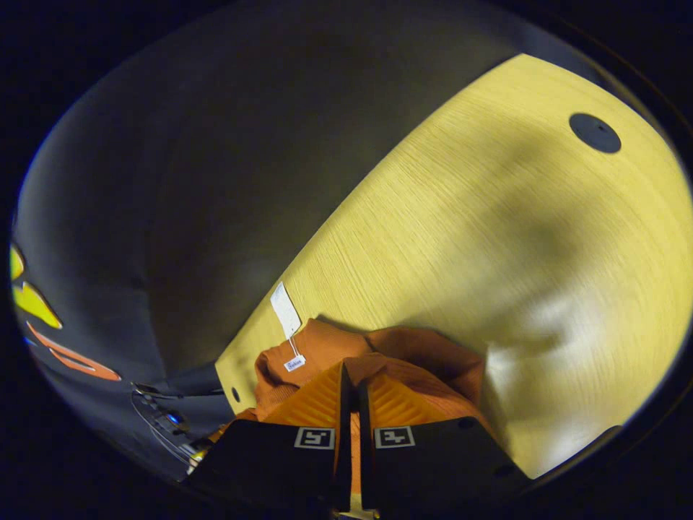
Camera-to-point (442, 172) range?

21.6 cm

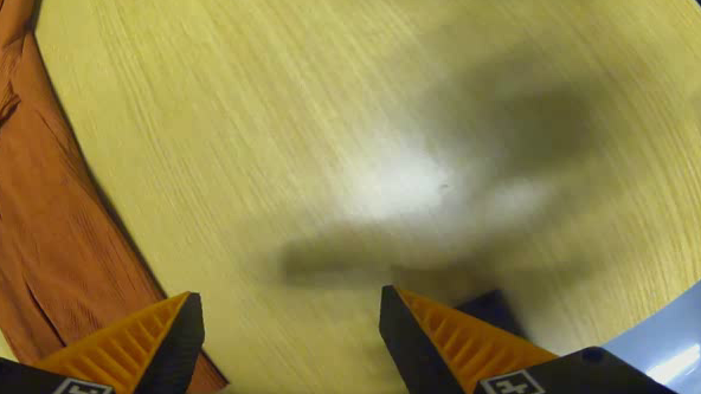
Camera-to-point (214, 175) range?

21.2 cm

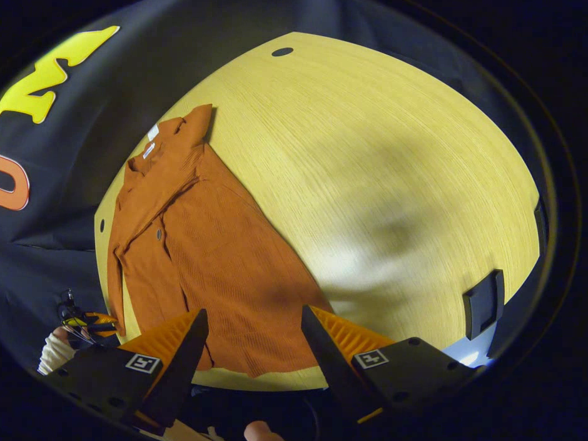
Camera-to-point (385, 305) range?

18.2 cm

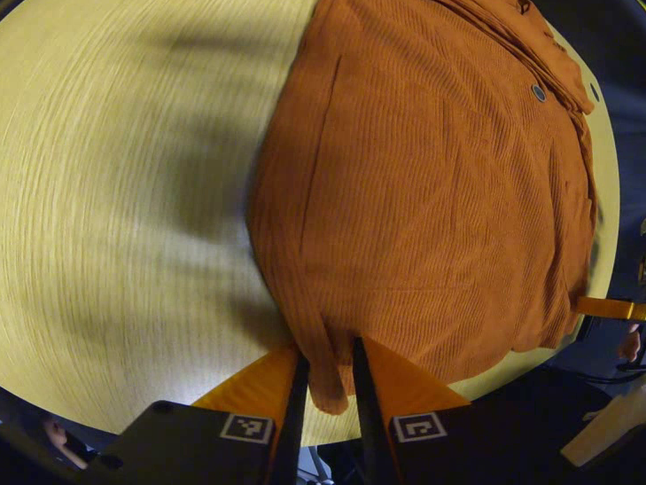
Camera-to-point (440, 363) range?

19.0 cm

